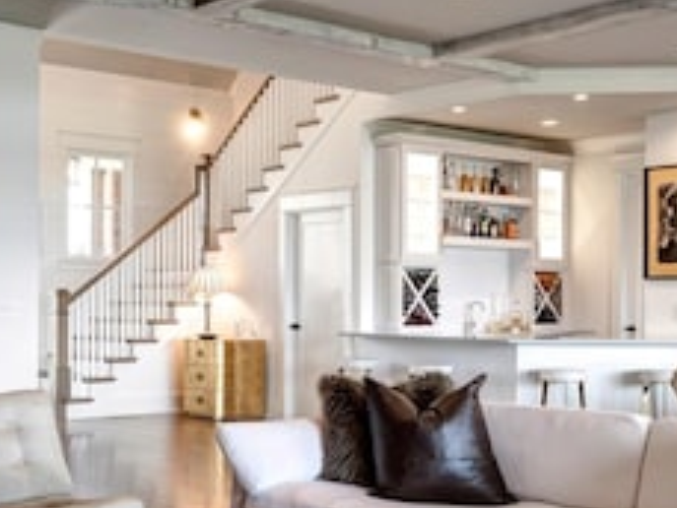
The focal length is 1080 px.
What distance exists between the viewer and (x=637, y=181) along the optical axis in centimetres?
1094

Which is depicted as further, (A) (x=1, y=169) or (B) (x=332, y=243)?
(B) (x=332, y=243)

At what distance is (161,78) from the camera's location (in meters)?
11.9

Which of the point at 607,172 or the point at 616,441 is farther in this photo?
the point at 607,172

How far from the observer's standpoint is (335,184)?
33.8ft

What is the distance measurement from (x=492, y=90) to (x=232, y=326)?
400cm

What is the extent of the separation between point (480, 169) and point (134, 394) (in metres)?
4.14

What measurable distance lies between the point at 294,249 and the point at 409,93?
7.23ft

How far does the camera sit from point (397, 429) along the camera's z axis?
4.19m

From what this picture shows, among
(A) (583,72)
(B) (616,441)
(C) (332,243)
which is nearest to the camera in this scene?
(B) (616,441)

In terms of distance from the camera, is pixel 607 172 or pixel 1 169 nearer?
pixel 1 169

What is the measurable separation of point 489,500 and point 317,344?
6.68 metres

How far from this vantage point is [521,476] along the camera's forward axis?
421 cm

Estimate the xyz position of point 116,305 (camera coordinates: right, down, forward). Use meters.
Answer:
(-2.18, 0.51, 10.48)

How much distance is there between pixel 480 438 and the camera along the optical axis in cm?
419

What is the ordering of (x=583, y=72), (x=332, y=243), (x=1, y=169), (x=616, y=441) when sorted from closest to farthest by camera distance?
(x=616, y=441) < (x=1, y=169) < (x=583, y=72) < (x=332, y=243)

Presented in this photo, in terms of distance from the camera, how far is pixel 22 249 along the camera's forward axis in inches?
277

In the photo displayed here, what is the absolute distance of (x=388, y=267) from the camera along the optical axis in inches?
385

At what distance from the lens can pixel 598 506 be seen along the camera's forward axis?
3.95 m

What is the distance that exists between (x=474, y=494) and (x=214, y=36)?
4321 millimetres

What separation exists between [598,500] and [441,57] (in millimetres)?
4661

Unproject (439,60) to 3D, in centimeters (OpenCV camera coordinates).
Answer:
(71, -139, 804)

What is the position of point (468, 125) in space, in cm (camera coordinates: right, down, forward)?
(118, -117, 1025)
